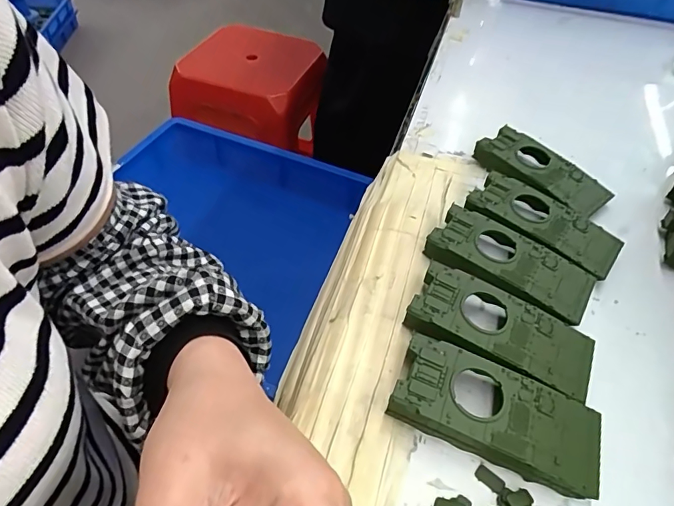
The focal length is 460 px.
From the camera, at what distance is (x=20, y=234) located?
19.8cm

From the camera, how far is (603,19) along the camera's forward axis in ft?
2.08

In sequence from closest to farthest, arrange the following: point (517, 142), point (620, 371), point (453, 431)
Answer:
point (453, 431) < point (620, 371) < point (517, 142)

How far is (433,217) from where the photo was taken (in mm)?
346

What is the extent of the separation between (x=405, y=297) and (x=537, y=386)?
0.295ft

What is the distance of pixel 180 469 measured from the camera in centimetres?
15.8

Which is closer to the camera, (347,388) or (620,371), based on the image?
(347,388)

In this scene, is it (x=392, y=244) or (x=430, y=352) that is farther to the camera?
(x=392, y=244)

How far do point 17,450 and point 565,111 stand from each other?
95.5cm

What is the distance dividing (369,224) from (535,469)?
18.6cm

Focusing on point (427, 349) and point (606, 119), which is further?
point (606, 119)

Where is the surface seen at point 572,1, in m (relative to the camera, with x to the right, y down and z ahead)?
(0.321, -0.342, 0.630)

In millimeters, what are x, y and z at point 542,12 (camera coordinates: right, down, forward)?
(288, -338, 649)

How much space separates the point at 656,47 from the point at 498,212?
52.9cm

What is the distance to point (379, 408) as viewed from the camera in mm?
243

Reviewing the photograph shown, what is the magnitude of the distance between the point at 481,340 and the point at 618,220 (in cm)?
18.3

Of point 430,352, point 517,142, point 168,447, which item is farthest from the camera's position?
point 517,142

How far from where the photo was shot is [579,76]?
78.0 cm

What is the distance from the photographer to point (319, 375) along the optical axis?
0.838 ft

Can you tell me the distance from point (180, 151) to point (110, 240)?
0.52 metres

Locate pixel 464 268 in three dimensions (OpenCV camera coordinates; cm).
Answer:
(8.0, 1.0, 29.0)

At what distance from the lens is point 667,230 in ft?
1.12

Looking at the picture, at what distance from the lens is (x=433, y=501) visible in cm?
22.1
